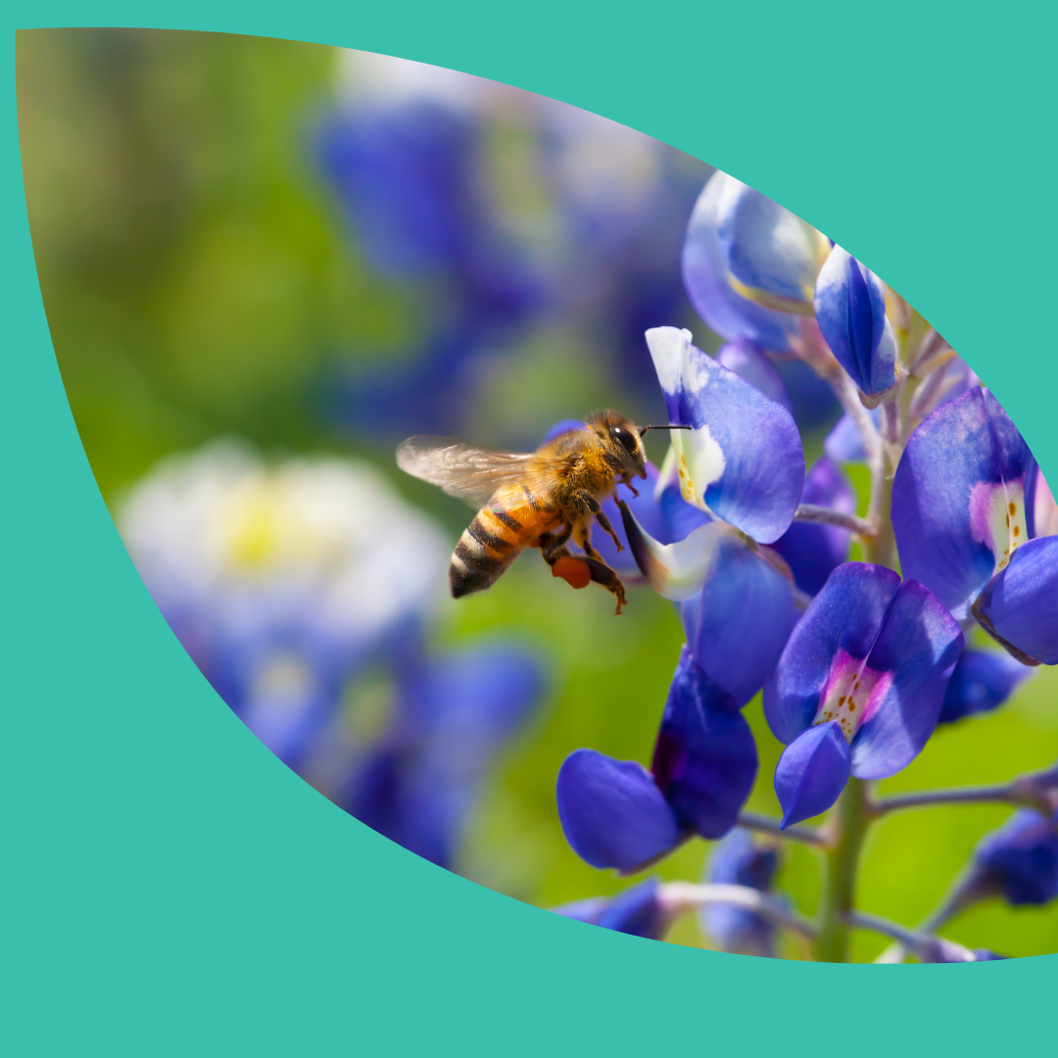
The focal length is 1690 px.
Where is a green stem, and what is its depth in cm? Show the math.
Location: (841, 872)
Edge pixels: (829, 961), (858, 779)
Apparent size = sqrt((858 - 829)^2 + (961 - 779)^2) = 184 px
True size: about 1.1 cm
Distance = focal length * true size / apparent size = 1690 * 1.1 / 184 = 10.1 cm
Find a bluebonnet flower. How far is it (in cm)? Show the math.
Location: (327, 630)
Edge pixels: (168, 458), (476, 797)
Apparent size = sqrt((476 - 168)^2 + (797 - 458)^2) = 458 px
True size: about 2.8 cm
Distance = focal length * true size / apparent size = 1690 * 2.8 / 458 = 10.3 cm
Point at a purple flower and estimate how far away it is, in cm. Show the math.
Location: (740, 511)
Edge pixels: (686, 333), (740, 704)
Apparent size = sqrt((740 - 686)^2 + (704 - 333)^2) = 375 px
True size: about 2.0 cm
Distance = focal length * true size / apparent size = 1690 * 2.0 / 375 = 9.0 cm
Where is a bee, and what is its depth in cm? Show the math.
Location: (534, 499)
Edge pixels: (401, 468), (645, 477)
Apparent size = sqrt((645 - 401)^2 + (477 - 468)^2) = 244 px
True size: about 1.4 cm
Distance = focal length * true size / apparent size = 1690 * 1.4 / 244 = 9.7 cm
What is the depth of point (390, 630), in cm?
10.4
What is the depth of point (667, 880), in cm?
10.2
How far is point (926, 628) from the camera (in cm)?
8.9
